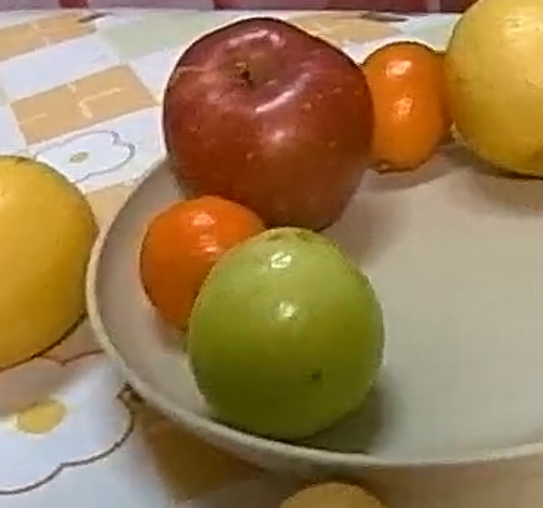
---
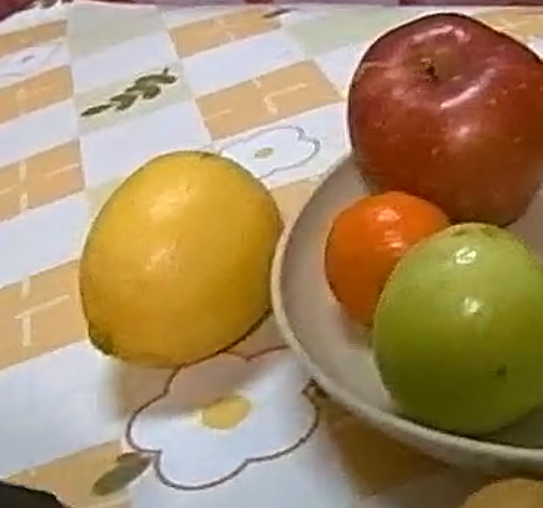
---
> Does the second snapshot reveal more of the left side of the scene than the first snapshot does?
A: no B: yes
B
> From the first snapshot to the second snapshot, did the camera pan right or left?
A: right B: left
B
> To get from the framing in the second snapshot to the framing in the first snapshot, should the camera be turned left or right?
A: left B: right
B
